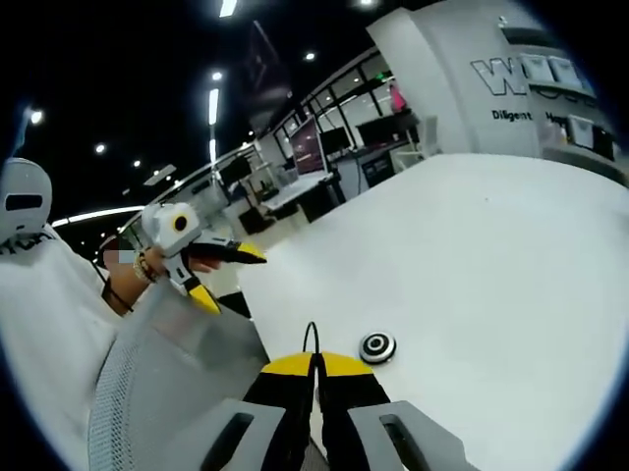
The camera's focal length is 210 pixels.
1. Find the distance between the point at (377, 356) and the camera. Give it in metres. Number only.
0.199
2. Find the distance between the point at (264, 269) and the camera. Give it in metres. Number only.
0.534
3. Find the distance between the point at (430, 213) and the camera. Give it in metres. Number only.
0.424
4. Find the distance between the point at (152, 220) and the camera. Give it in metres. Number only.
0.236
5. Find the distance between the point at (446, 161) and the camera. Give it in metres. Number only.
0.696
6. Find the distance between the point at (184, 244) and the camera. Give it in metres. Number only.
0.273
